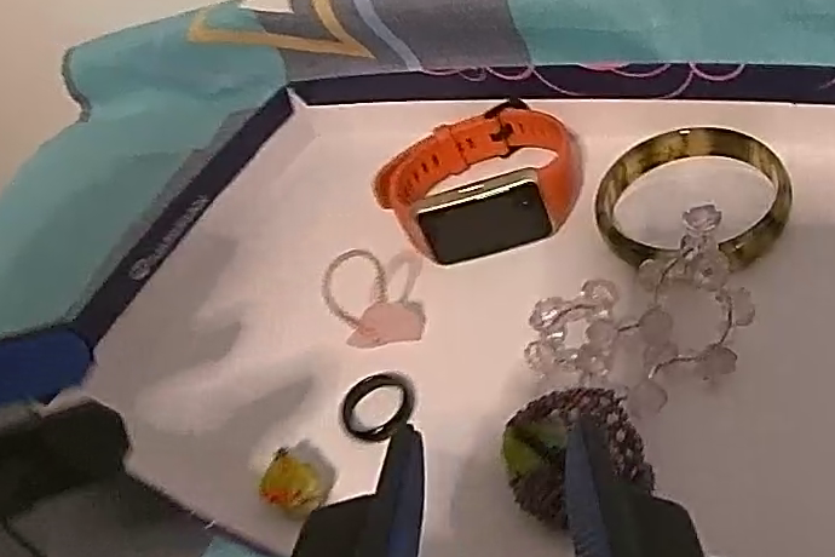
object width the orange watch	6.2 cm.
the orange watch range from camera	23.1 cm.
